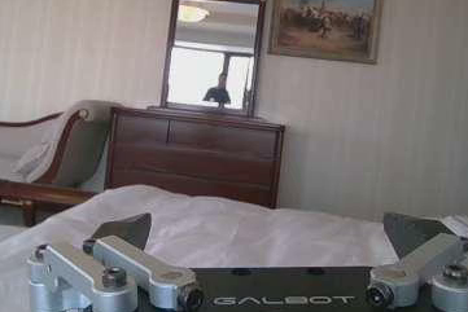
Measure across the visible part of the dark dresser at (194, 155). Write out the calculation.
Physical size ≈ 111.9 cm
Endpoints: (109, 146), (279, 165)
Size in the image = √((279 - 109)² + (165 - 146)²) = 171 px
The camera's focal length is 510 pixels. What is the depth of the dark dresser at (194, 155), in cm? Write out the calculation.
Depth = focal length · physical size / size in the image = 510 · 111.9 / 171 = 333.7 cm
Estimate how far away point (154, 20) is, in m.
3.805
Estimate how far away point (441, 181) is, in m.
3.648
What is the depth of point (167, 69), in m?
3.747
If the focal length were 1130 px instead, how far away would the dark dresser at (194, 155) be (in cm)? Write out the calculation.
Depth = focal length · physical size / size in the image = 1130 · 111.9 / 171 = 739.5 cm
